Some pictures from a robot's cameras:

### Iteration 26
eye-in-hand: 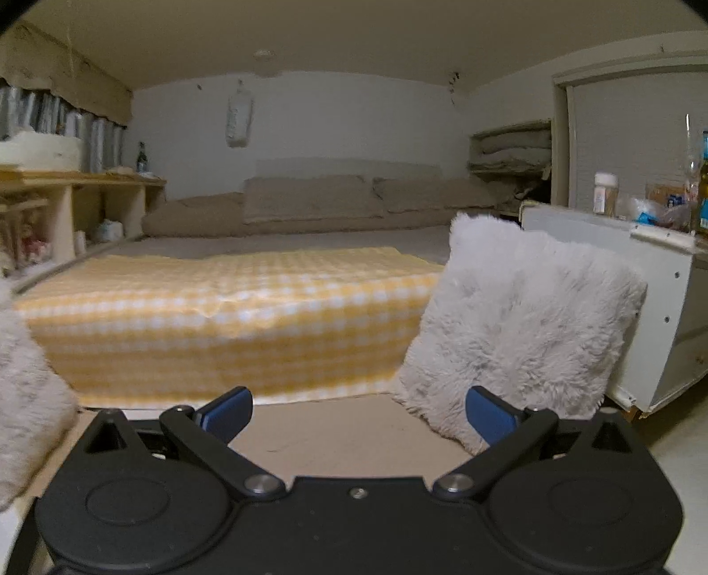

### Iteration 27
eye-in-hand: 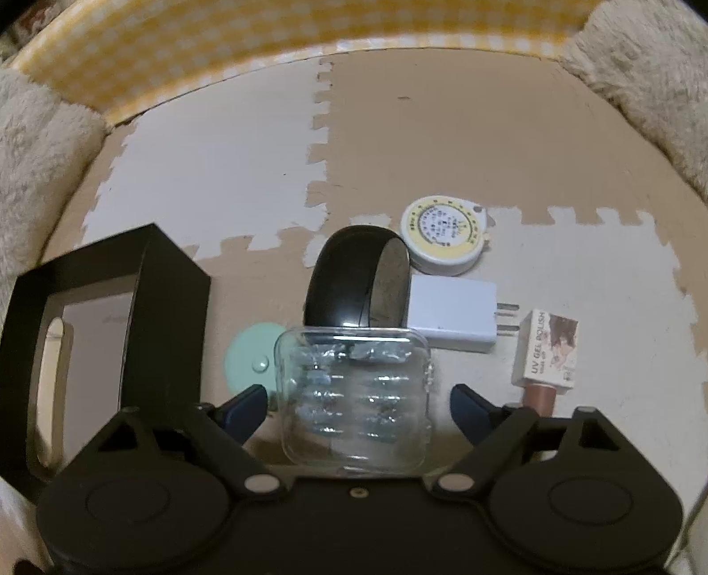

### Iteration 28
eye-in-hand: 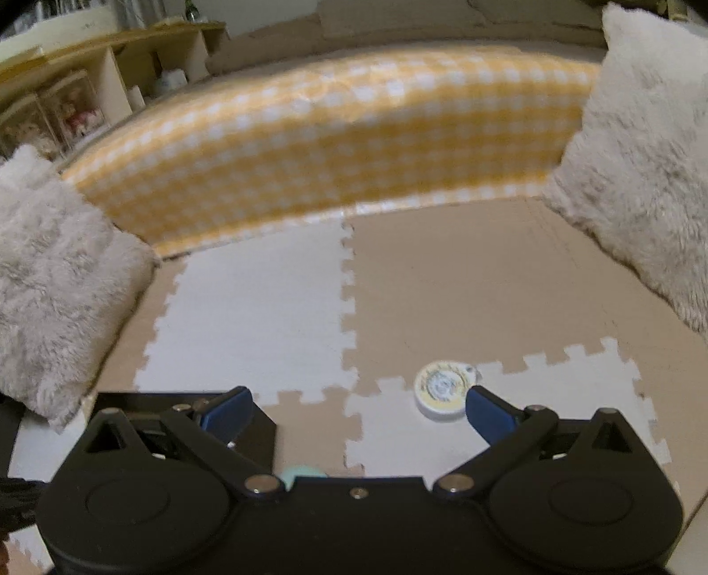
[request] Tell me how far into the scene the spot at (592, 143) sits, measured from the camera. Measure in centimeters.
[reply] 31.9 cm
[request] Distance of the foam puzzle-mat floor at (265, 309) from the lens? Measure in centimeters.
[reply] 39.1 cm
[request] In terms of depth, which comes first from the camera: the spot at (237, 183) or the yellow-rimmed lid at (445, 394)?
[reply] the yellow-rimmed lid at (445, 394)
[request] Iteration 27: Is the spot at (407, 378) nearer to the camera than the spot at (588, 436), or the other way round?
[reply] the spot at (588, 436)
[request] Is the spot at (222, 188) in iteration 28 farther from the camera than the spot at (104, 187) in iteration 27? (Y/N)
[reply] Y
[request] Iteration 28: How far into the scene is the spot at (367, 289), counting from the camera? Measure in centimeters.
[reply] 38.0 cm
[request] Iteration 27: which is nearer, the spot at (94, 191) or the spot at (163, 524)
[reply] the spot at (163, 524)
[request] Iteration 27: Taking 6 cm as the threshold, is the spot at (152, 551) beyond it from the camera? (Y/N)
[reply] N
